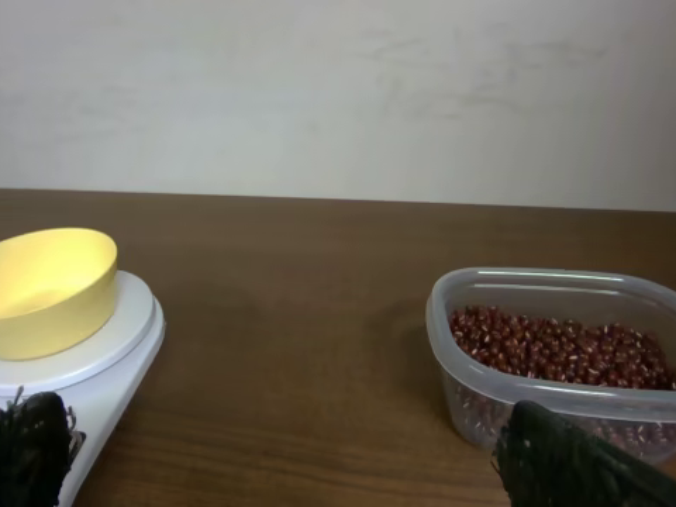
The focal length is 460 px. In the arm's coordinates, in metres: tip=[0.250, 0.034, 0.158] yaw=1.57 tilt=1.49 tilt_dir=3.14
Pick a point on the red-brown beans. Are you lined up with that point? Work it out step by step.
Red-brown beans: pixel (555, 349)
Spot straight below the gripper: below the picture
Offset right in the picture ≈ 0.164 m
Offset up in the picture ≈ 0.158 m
Picture right, in the arm's axes = (cos(yaw), sin(yaw)) = (cos(1.57), sin(1.57)) = (0.001, 1.000)
Picture up, in the arm's axes = (-sin(yaw), cos(yaw)) = (-1.000, 0.001)
Move = offset right · picture right + offset up · picture up = 0.164 · (0.001, 1.000) + 0.158 · (-1.000, 0.001) = (-0.158, 0.164) m
New position = tip + move = (0.250, 0.034) + (-0.158, 0.164) = (0.092, 0.198) m
Distance to move = √((-0.158)² + 0.164²) = 0.228 m
Lined up (within 0.02 m)? 0.228 ≥ 0.02, so no
